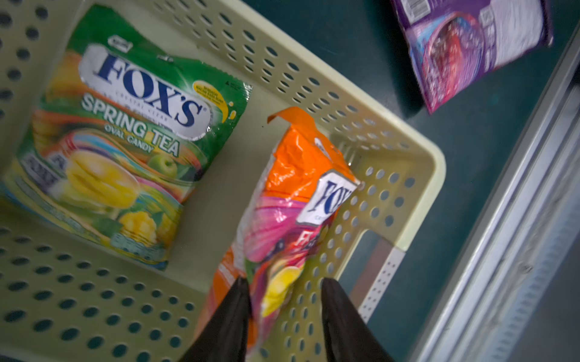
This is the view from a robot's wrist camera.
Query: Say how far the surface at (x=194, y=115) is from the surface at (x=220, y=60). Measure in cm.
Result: It's about 4.7 cm.
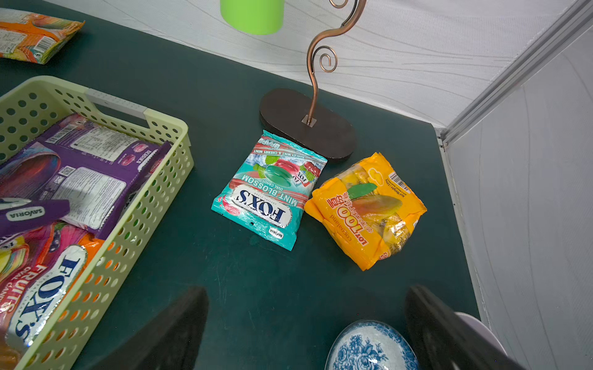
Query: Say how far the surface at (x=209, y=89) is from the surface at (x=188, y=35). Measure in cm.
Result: It's about 16.0 cm.
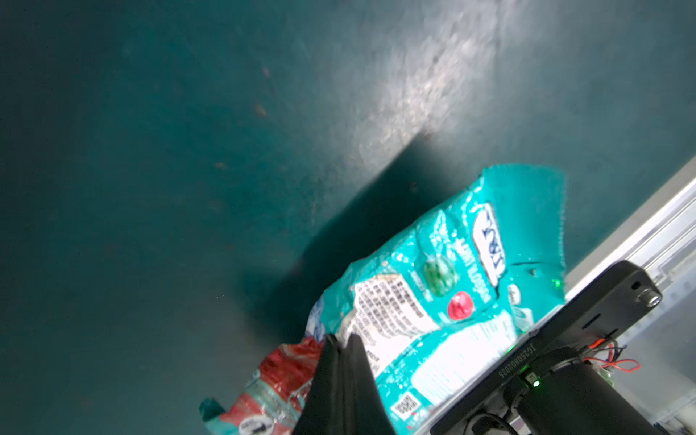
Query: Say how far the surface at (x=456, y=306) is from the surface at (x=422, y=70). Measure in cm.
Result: It's about 7.9 cm.
